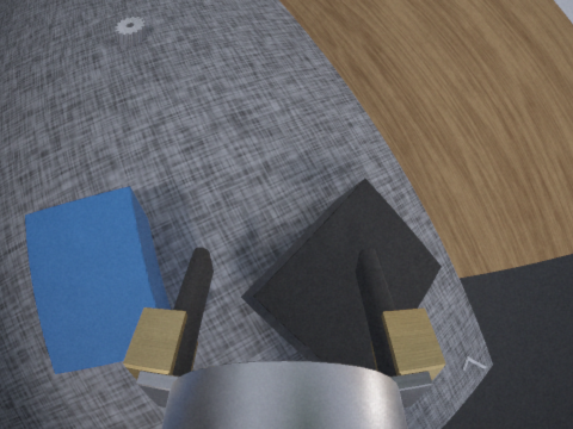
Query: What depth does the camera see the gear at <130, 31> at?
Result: Approximately 10.9 inches.
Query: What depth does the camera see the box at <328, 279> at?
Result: Approximately 8.6 inches.
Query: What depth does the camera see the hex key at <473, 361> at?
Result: Approximately 12.0 inches.
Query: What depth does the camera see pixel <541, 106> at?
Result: Approximately 14.9 inches.
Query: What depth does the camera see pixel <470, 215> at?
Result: Approximately 25.1 inches.
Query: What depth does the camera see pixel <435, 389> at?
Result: Approximately 11.2 inches.
